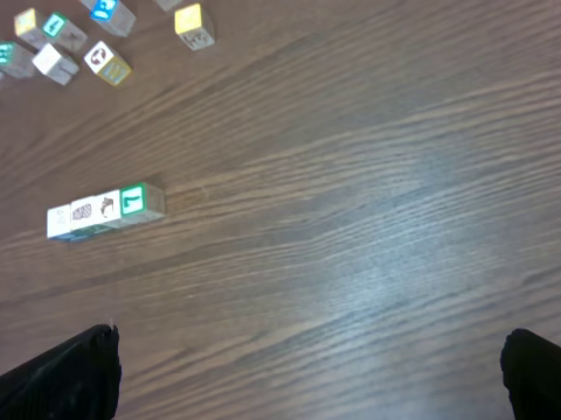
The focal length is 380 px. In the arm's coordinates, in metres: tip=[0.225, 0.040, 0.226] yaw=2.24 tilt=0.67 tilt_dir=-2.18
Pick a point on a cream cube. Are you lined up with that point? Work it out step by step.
Cream cube: at (193, 23)
Going straight down, the gripper lands at: (386, 305)
Error right in the image ≈ -0.191 m
Error up in the image ≈ 0.289 m
Image right, in the arm's axes = (cos(yaw), sin(yaw)) = (cos(2.24), sin(2.24)) = (-0.620, 0.784)
Image up, in the arm's axes = (-sin(yaw), cos(yaw)) = (-0.784, -0.620)
Move = error right · image right + error up · image up = -0.191 · (-0.620, 0.784) + 0.289 · (-0.784, -0.620) = (-0.108, -0.329) m
New position = tip + move = (0.225, 0.040) + (-0.108, -0.329) = (0.117, -0.289) m
Distance to move = √((-0.108)² + (-0.329)²) = 0.346 m
Lined up (within 0.02 m)? 0.346 ≥ 0.02, so no
